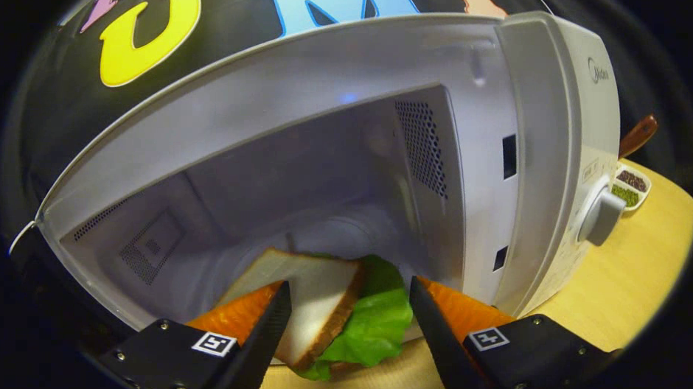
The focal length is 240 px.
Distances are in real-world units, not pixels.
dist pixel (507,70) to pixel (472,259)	111 mm
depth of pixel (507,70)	66 mm
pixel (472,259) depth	116 mm
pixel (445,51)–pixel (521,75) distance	36 mm
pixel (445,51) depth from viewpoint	62 mm
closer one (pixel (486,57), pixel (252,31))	pixel (486,57)
